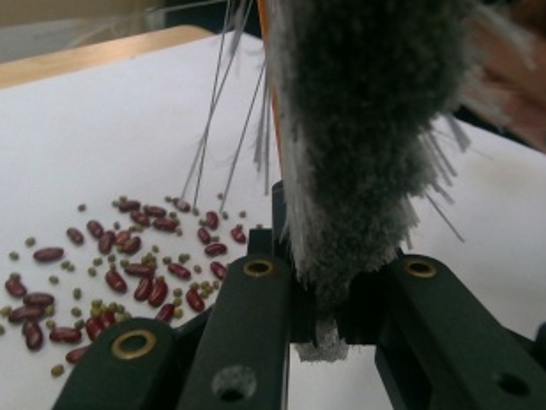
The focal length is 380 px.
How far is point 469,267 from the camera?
0.919ft

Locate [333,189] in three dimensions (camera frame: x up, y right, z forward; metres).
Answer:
(0.003, 0.010, 0.066)

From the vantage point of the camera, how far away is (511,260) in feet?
0.963

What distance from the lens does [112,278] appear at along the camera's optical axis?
0.223m

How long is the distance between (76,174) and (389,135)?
0.942ft

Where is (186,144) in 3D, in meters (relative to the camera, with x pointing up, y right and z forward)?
(0.055, -0.078, 0.346)

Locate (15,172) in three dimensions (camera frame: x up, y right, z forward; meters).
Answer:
(0.024, -0.192, 0.284)

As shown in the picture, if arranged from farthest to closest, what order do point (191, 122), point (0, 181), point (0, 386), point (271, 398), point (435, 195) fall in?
point (191, 122)
point (435, 195)
point (0, 181)
point (0, 386)
point (271, 398)

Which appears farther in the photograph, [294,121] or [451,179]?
[451,179]

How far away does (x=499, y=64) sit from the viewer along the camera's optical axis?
0.484 feet

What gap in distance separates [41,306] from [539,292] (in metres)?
0.323

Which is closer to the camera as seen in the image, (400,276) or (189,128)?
(400,276)

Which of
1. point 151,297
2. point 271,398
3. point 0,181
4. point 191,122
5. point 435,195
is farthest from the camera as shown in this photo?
point 191,122

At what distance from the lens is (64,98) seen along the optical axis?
372 mm

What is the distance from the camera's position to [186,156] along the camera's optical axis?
1.084ft

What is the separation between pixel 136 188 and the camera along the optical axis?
0.291 m

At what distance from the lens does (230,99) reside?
422 millimetres

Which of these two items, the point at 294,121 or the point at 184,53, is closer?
the point at 294,121

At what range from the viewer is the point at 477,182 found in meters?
0.370

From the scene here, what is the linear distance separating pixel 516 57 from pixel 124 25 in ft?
5.837

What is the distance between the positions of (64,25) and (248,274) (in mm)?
1713

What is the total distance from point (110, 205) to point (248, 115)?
0.595 feet

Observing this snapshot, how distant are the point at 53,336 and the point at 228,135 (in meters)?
0.229
